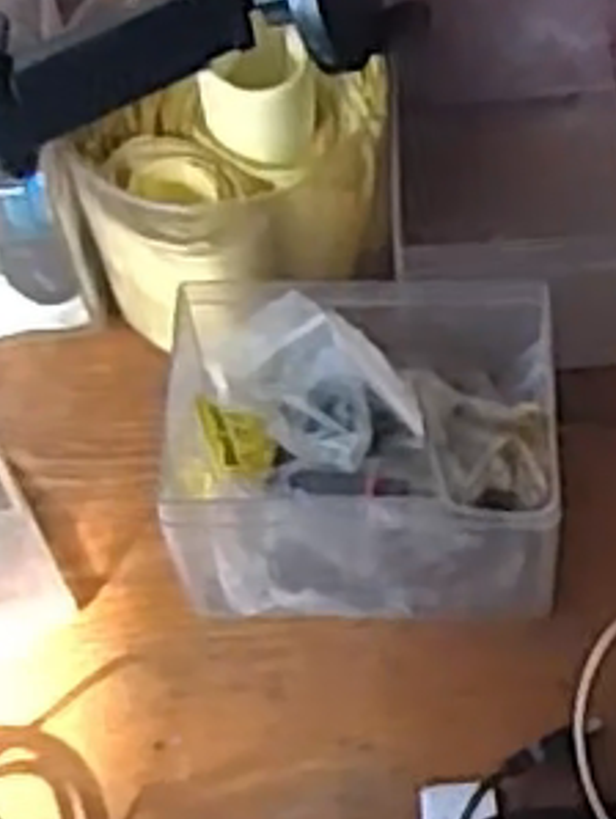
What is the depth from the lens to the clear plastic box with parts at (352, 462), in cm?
60.5
